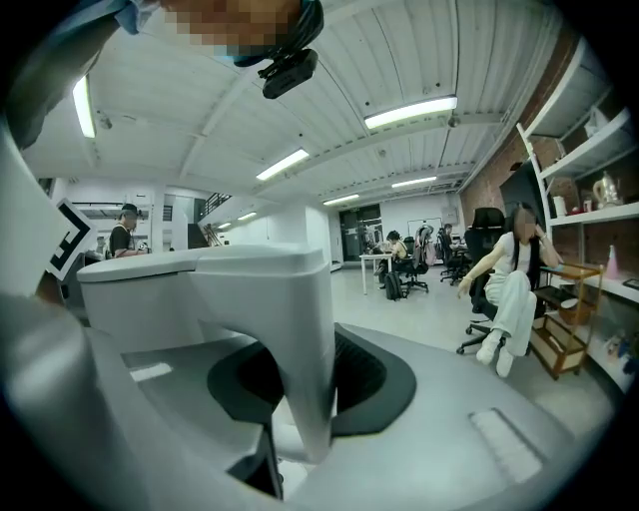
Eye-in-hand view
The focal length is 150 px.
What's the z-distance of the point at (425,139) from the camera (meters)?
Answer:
2.111 meters, roughly.
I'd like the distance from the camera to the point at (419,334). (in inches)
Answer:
48.3 inches or so.
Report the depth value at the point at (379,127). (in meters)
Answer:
1.970 meters, roughly.
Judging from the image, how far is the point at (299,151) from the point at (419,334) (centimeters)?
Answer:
About 279.1 centimeters.
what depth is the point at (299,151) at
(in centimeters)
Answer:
The point at (299,151) sits about 203.0 centimeters away.
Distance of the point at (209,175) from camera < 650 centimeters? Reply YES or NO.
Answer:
YES.
